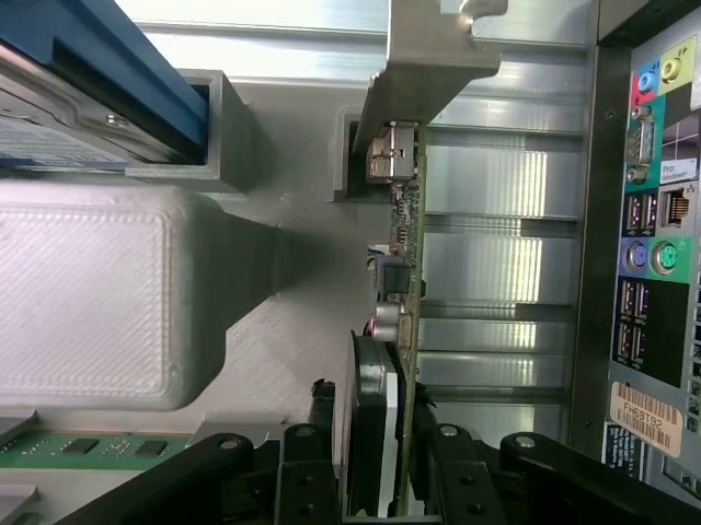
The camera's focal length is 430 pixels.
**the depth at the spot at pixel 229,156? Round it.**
It's 16 cm away.

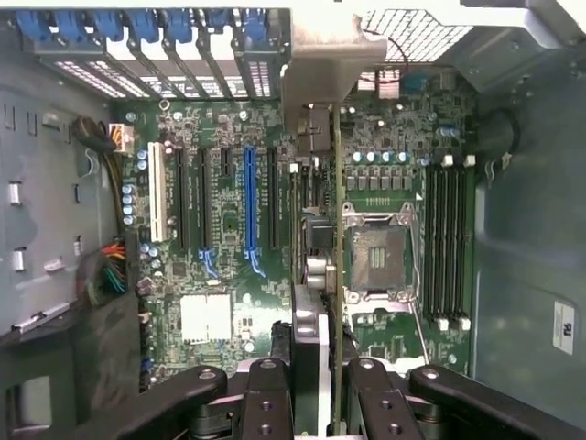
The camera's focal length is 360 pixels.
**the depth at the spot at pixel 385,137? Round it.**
It's 33 cm away.

